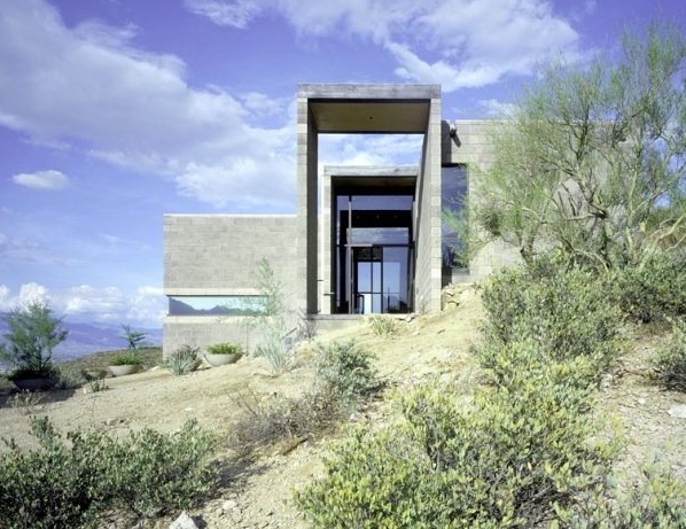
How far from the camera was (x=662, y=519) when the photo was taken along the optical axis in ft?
7.38

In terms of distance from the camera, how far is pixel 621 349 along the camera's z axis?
16.6 feet

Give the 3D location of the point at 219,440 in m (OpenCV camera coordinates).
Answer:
(-1.13, 1.61, 5.12)

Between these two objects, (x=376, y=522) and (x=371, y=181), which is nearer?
(x=376, y=522)

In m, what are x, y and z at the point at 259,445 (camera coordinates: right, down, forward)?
(-0.72, 1.57, 4.83)

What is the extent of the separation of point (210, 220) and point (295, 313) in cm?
523

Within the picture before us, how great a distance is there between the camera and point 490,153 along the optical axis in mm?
13163

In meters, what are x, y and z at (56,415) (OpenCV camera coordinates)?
(-4.01, 2.12, 7.87)

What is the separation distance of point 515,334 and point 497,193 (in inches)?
230

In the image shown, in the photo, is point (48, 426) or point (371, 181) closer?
point (48, 426)

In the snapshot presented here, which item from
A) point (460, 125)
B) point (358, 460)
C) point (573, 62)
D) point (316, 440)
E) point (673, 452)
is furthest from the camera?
point (460, 125)

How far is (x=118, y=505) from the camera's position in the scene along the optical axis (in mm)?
3670

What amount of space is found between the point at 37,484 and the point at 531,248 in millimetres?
8505

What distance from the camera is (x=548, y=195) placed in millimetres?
9232

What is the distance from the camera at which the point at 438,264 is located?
39.1ft

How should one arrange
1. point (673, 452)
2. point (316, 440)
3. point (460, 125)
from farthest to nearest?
point (460, 125), point (316, 440), point (673, 452)

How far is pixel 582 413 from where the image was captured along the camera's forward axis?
3.49 metres

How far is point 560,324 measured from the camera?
16.1ft

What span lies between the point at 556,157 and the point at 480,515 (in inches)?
304

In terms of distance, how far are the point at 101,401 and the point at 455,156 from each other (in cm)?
935

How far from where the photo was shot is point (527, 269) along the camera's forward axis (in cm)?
740

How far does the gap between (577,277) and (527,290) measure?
74 centimetres

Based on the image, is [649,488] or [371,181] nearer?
[649,488]
